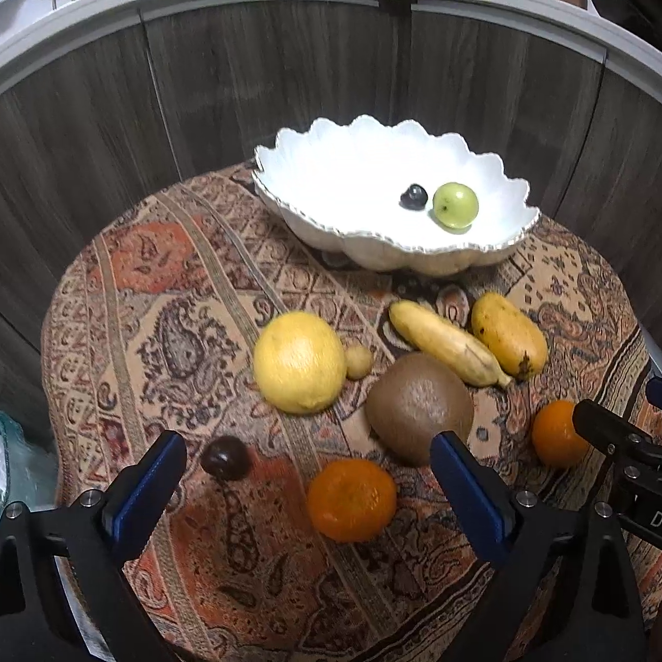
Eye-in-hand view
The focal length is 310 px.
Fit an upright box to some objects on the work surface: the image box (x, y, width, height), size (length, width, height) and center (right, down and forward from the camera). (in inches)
small tan round fruit: [253, 311, 93, 104]; [2.0, 1.9, 1.9]; [-0.7, 1.0, 7.1] in
yellow mango: [471, 292, 77, 88]; [2.7, 1.5, 1.4]; [5.0, 0.3, 8.1] in

